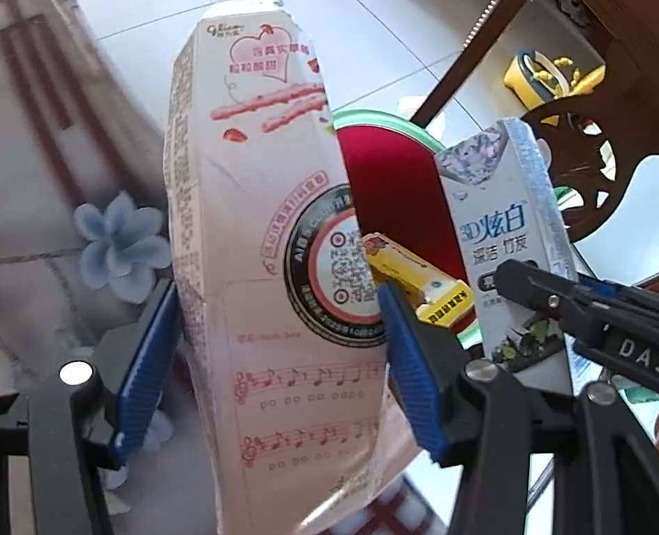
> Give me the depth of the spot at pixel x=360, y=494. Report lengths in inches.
4.5 inches
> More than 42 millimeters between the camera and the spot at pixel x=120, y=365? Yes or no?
yes
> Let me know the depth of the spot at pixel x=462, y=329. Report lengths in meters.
0.388 meters
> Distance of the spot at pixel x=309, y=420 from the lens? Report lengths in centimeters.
10.4 centimeters
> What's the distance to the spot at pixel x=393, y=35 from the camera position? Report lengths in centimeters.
150.3 centimeters
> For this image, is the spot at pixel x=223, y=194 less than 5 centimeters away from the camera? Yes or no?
no
